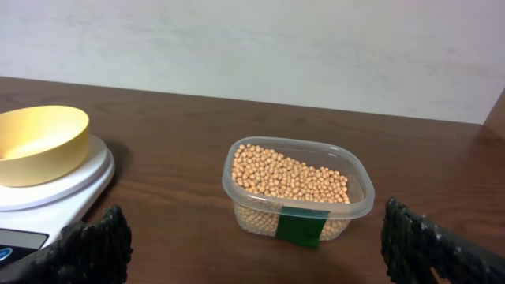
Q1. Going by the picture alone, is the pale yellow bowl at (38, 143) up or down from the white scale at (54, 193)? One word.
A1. Up

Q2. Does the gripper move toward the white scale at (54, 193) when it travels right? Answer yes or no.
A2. No

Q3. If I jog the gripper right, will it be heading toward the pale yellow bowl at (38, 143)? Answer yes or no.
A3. No

